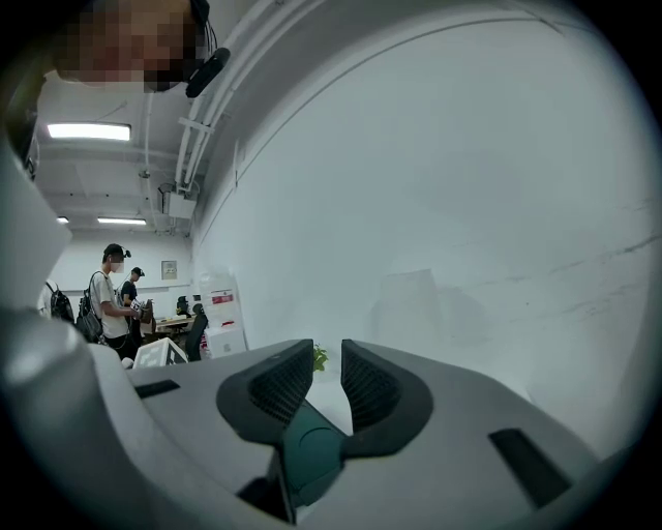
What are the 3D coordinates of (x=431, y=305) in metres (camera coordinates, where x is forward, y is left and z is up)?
(0.276, -0.210, -0.093)

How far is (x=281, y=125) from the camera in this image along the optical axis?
0.840m

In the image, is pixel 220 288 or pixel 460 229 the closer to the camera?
pixel 460 229

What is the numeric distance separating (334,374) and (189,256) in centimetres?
546.1

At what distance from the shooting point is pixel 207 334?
969 mm

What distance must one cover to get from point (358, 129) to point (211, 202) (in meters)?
2.547

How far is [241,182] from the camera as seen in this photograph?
1223 millimetres

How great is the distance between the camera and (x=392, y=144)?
1.368ft

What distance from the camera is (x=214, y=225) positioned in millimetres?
1823

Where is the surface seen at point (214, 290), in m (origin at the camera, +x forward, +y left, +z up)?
(1.103, 0.944, -0.248)

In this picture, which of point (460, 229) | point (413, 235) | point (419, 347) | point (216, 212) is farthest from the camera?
point (216, 212)

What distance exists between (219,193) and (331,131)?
6.265ft

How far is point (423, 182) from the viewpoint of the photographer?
14.50 inches

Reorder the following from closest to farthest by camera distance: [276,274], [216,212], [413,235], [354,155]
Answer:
[413,235], [354,155], [276,274], [216,212]

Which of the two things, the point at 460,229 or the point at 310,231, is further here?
the point at 310,231

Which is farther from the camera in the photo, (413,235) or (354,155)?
(354,155)

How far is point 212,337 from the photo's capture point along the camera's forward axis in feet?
3.157

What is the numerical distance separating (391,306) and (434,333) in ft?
0.359

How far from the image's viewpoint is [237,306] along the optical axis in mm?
1218

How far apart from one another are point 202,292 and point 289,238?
1.013 meters

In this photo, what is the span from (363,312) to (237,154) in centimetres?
195.2

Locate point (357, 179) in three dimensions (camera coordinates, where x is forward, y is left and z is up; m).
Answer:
(0.505, -0.100, 0.284)

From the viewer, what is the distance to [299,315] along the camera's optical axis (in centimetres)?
69.5
